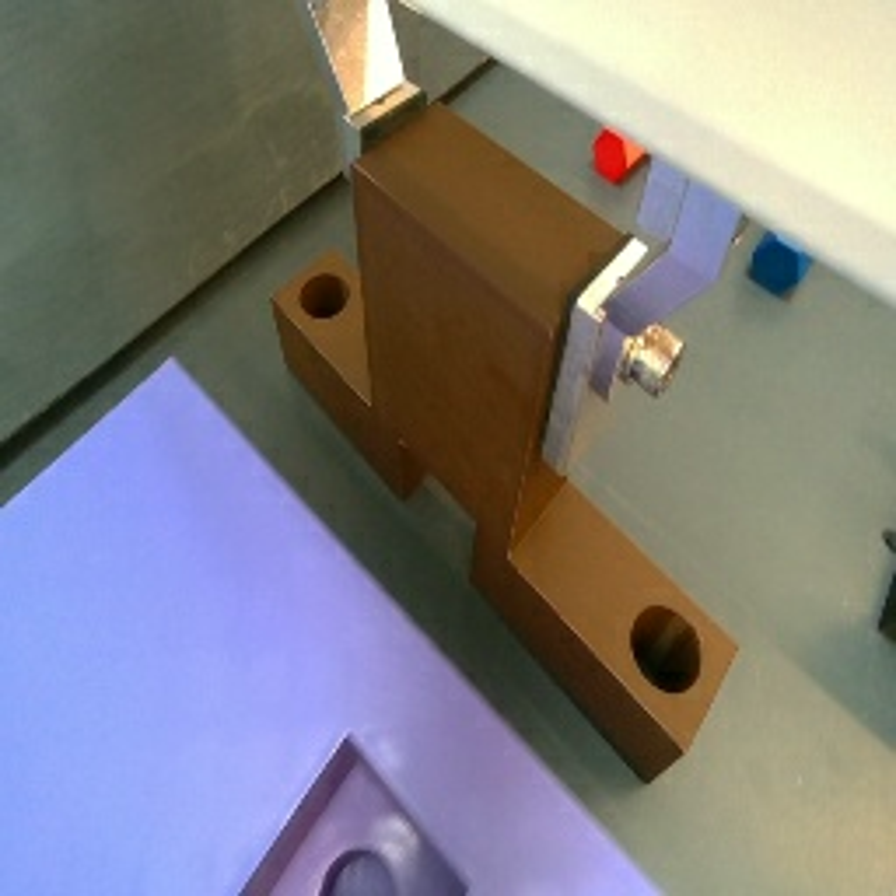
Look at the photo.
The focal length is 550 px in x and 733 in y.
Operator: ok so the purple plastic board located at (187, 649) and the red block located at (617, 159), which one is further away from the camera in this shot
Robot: The red block.
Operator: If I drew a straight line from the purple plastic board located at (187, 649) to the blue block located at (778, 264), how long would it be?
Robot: 26.7 cm.
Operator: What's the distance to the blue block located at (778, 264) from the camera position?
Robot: 24.9 cm.
